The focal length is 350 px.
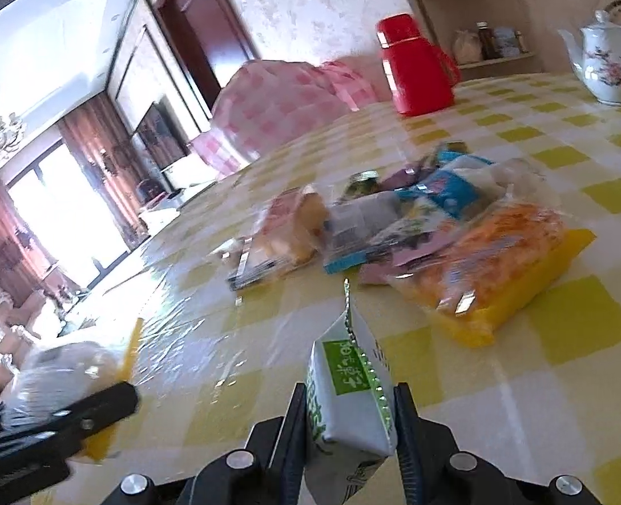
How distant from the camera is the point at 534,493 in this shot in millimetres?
55

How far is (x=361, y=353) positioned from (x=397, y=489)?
0.239ft

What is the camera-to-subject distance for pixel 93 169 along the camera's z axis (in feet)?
14.831

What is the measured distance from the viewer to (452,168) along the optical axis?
28.1cm

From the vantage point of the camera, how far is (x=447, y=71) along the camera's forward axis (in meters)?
0.680

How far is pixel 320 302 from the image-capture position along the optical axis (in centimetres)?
26.7

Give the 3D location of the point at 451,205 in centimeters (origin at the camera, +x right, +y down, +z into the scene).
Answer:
(11.0, -4.0, 26.1)

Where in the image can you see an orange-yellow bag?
[497,271]

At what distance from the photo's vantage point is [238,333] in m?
0.282

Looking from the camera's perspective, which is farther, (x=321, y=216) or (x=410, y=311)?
(x=321, y=216)

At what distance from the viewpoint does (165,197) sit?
429.0 centimetres

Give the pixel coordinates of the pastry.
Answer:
[58, 380]

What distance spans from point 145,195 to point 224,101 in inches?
162.45

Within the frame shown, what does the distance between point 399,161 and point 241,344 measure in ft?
1.118

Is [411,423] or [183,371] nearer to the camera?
[411,423]

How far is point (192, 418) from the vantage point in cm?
21.8

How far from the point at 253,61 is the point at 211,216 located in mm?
1044

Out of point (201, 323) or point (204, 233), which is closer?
point (201, 323)

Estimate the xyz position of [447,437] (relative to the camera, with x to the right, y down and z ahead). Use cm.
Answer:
(3.6, 4.9, 7.8)
